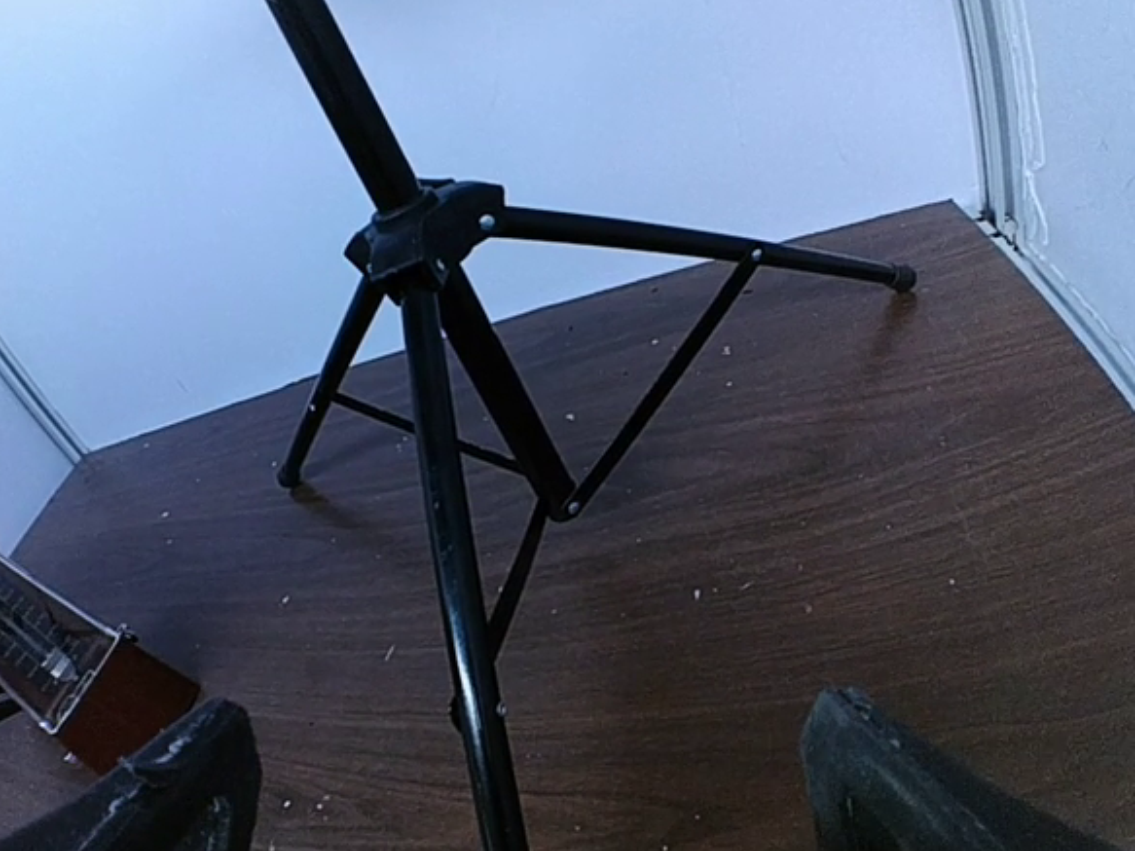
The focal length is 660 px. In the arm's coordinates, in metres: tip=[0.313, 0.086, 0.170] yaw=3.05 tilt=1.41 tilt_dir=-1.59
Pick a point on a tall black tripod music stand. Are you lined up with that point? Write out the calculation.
Tall black tripod music stand: pixel (427, 226)
Where the gripper would land if lowered vertically: below the image
Gap right in the image ≈ -0.024 m
Gap up in the image ≈ 0.175 m
Image right, in the arm's axes = (cos(yaw), sin(yaw)) = (cos(3.05), sin(3.05)) = (-0.996, 0.091)
Image up, in the arm's axes = (-sin(yaw), cos(yaw)) = (-0.091, -0.996)
Move = gap right · image right + gap up · image up = -0.024 · (-0.996, 0.091) + 0.175 · (-0.091, -0.996) = (0.008, -0.176) m
Goal = tip + move = (0.313, 0.086) + (0.008, -0.176) = (0.321, -0.090) m
Length of the move = √(0.008² + (-0.176)²) = 0.176 m
Lined up (within 0.02 m)? 0.176 ≥ 0.02, so no
